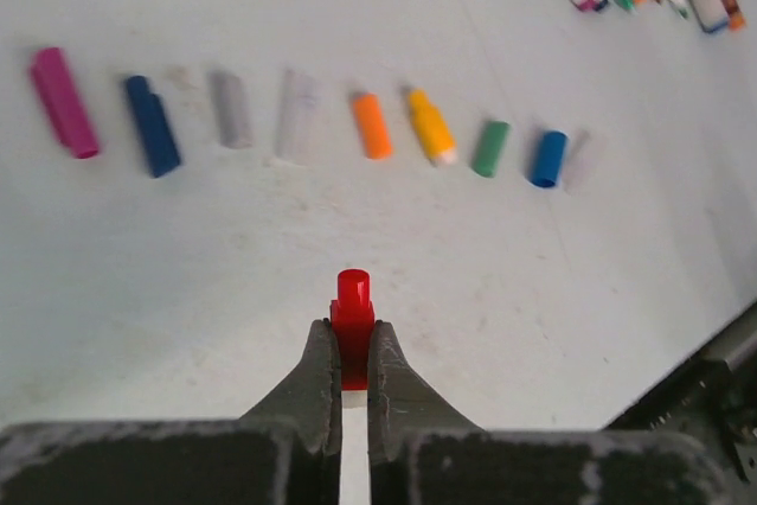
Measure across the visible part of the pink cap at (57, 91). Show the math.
True size: about 4.3 cm
Endpoints: (41, 51), (84, 158)
Apparent size = sqrt((84 - 41)^2 + (158 - 51)^2) = 115 px
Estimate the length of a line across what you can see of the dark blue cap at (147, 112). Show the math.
True size: about 4.1 cm
Endpoints: (136, 76), (167, 171)
Apparent size = sqrt((167 - 136)^2 + (171 - 76)^2) = 100 px
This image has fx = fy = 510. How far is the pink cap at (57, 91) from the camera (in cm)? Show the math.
Distance = focal length * true size / apparent size = 510 * 4.3 / 115 = 19.1 cm
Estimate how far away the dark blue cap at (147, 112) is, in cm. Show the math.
Distance = focal length * true size / apparent size = 510 * 4.1 / 100 = 20.9 cm
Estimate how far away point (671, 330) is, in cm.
34.6
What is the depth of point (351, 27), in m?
0.259
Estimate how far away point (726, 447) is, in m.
0.355
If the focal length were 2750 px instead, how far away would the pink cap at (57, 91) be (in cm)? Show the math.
Distance = focal length * true size / apparent size = 2750 * 4.3 / 115 = 102.8 cm
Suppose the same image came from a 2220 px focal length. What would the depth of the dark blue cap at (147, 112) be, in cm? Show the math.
Distance = focal length * true size / apparent size = 2220 * 4.1 / 100 = 91.0 cm
